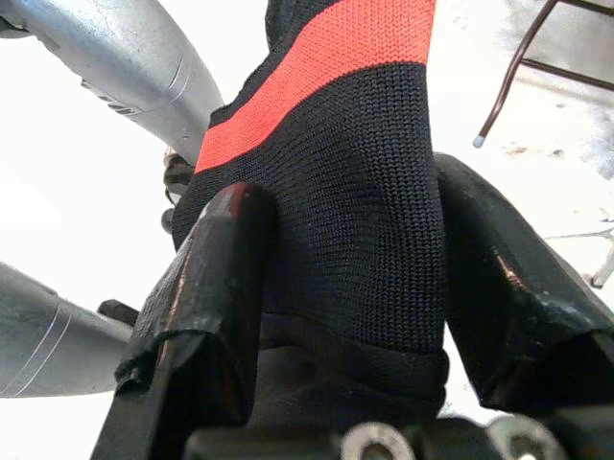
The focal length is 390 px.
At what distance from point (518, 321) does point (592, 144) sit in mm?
1211

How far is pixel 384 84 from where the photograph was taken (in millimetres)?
69

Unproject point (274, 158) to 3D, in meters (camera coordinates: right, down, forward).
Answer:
(-0.008, -0.017, 0.099)

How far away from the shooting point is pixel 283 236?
0.098m

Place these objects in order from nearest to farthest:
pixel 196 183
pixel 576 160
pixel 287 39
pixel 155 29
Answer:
pixel 287 39
pixel 196 183
pixel 155 29
pixel 576 160

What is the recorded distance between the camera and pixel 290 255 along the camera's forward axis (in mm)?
97

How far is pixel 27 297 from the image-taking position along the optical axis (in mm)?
273

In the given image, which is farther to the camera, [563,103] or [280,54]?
[563,103]

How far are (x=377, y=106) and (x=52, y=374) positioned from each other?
13.14 inches

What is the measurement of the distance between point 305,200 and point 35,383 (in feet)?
1.011

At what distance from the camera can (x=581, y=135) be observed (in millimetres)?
1015

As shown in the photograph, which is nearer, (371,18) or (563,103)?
(371,18)

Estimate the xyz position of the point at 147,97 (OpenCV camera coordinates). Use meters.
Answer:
(-0.119, -0.095, 0.288)

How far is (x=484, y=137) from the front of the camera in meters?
0.973

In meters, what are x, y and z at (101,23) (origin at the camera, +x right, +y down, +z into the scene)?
(-0.127, -0.124, 0.239)

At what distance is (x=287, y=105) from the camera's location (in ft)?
0.307

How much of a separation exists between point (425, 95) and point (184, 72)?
0.268 m

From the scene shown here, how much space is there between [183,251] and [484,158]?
1010 millimetres

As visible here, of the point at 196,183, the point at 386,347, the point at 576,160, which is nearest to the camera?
the point at 386,347

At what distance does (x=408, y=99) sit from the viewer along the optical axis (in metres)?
0.067

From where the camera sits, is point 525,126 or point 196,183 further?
point 525,126

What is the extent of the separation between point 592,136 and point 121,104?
1.155 metres

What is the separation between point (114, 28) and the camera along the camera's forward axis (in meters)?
0.244
